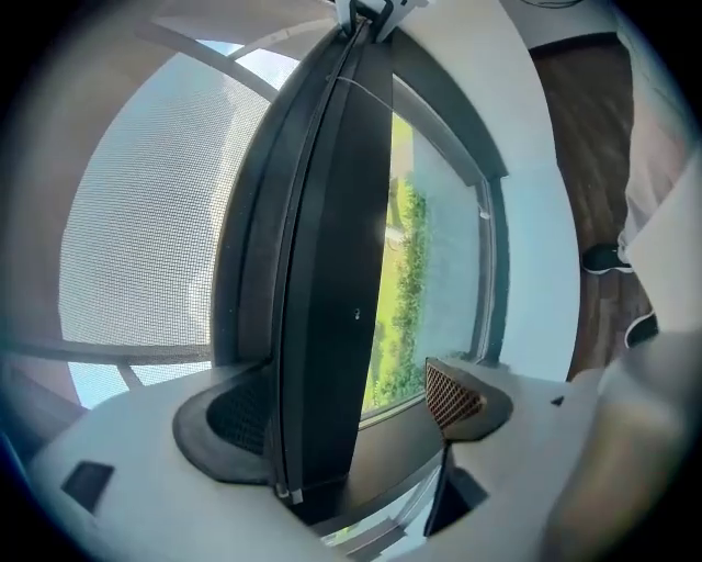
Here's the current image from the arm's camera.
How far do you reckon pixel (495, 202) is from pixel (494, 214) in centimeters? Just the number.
6.6

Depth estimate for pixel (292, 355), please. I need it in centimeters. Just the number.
9.0

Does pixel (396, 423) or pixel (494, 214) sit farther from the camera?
pixel (494, 214)

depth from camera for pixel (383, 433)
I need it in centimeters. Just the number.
20.7

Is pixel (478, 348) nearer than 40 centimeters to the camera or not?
Nope.

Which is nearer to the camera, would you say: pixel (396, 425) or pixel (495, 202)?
pixel (396, 425)

